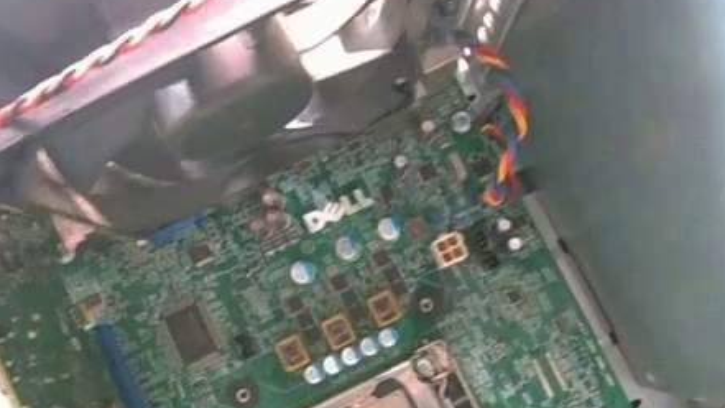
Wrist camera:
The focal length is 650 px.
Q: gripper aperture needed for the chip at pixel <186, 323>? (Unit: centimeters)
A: 1.5 cm
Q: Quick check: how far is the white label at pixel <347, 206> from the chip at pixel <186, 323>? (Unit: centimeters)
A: 7.5 cm
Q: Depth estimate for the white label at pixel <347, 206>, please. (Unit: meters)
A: 0.247 m
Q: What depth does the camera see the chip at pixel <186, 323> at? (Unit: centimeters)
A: 24.4 cm
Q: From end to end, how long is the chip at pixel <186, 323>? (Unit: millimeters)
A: 21 mm
